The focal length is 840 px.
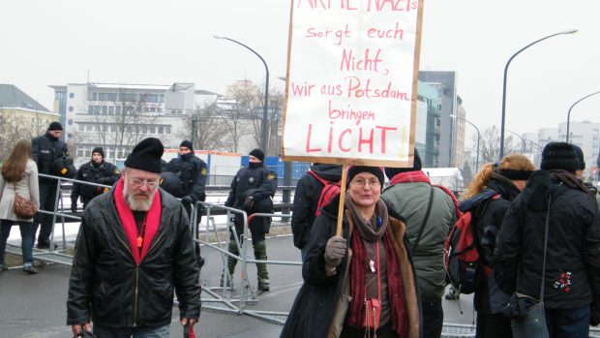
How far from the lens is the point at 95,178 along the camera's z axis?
523 inches

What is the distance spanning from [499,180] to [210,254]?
978 centimetres

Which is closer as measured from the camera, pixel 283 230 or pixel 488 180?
pixel 488 180

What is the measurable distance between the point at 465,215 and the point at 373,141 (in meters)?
1.60

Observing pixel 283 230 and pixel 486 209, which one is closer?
pixel 486 209

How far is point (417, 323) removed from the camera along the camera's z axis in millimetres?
4559

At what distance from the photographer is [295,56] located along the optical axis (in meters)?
4.94

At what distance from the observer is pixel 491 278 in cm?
604

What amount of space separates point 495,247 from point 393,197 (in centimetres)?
80

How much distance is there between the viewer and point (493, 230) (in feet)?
19.4

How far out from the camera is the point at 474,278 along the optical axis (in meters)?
6.16

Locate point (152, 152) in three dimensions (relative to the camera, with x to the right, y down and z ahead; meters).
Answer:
(-0.86, -0.10, 4.88)

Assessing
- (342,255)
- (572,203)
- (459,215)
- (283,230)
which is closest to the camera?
(342,255)

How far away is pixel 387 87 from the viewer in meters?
4.91

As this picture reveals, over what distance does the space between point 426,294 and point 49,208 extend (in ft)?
27.8

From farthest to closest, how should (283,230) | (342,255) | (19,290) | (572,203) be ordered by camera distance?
(283,230)
(19,290)
(572,203)
(342,255)

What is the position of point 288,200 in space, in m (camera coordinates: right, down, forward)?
(-0.32, 0.91, 24.00)

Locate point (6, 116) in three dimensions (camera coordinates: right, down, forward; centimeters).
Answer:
(-2505, -446, 7156)

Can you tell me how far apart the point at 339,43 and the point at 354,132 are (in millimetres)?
542

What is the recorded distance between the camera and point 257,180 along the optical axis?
11.8 m

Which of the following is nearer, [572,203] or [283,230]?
[572,203]

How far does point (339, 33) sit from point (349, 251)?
4.38 ft

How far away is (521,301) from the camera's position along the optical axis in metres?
5.44
